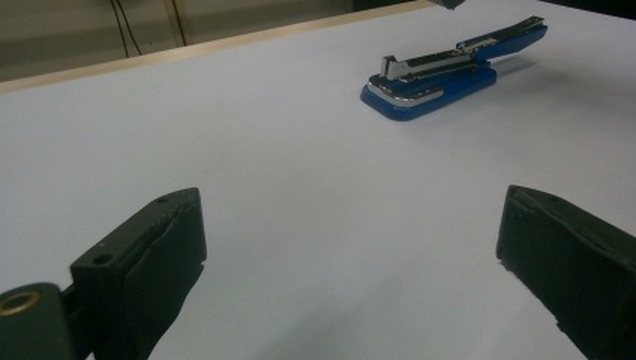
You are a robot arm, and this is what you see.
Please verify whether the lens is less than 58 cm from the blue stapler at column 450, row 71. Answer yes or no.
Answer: yes
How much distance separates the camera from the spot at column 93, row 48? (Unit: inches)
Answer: About 44.2 in.
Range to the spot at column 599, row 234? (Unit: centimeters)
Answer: Approximately 6.7 cm.
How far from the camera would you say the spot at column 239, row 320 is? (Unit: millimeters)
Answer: The depth is 143 mm.
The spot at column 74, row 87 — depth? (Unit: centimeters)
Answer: 30.3 cm from the camera.
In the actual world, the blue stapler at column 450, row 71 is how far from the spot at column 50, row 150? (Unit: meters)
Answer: ~0.323 m
